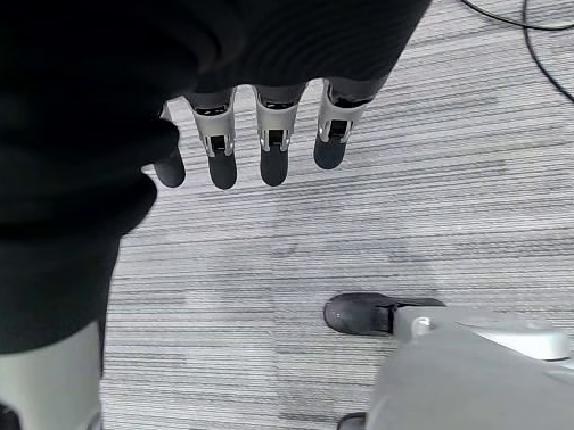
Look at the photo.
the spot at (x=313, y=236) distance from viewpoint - 0.586 m
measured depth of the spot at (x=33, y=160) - 0.042 m
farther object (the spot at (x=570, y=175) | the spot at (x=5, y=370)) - The spot at (x=570, y=175)
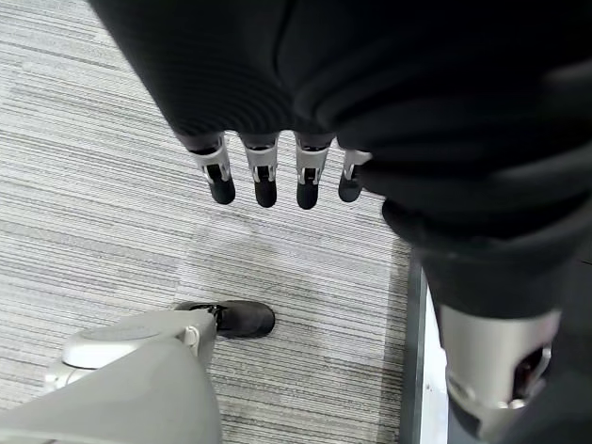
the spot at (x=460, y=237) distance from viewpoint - 0.057 m
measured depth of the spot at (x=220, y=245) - 0.557 m
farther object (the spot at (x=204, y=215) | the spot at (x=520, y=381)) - The spot at (x=204, y=215)
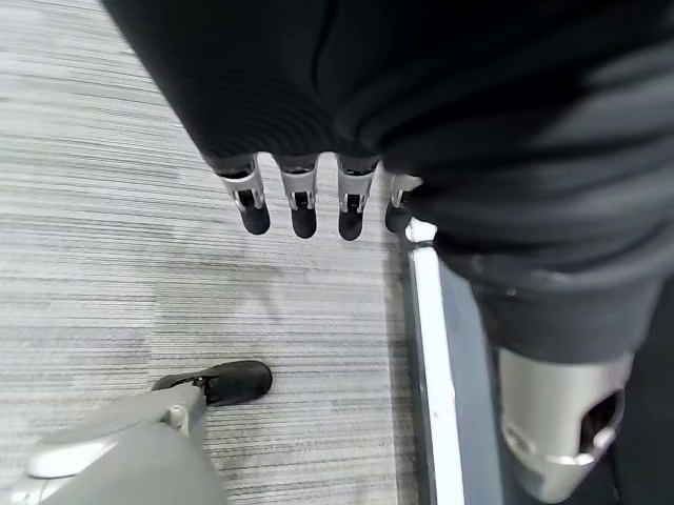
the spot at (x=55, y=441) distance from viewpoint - 0.248 m
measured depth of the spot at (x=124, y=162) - 0.545 m
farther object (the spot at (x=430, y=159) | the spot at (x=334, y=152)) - The spot at (x=334, y=152)
